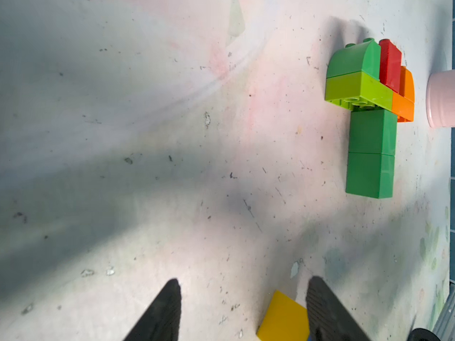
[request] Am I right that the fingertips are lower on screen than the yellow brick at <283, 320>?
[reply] No.
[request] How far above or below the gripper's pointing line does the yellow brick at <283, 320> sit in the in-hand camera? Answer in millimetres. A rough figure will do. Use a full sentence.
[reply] Measured in the wrist cam image, the yellow brick at <283, 320>'s vertical distance from the end effector's aim line is 88 mm down.
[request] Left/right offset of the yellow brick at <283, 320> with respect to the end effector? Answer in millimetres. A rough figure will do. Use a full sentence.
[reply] The sideways correction needed to align the end effector with the yellow brick at <283, 320> is 27 mm to the right.
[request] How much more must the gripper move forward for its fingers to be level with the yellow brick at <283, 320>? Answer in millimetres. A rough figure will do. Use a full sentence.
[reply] Ignoring sideways offset, the yellow brick at <283, 320> is ahead of the fingertips along the gripper's axis by 35 mm.
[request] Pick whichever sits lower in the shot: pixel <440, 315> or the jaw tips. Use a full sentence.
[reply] Pixel <440, 315> is lower in the shot.
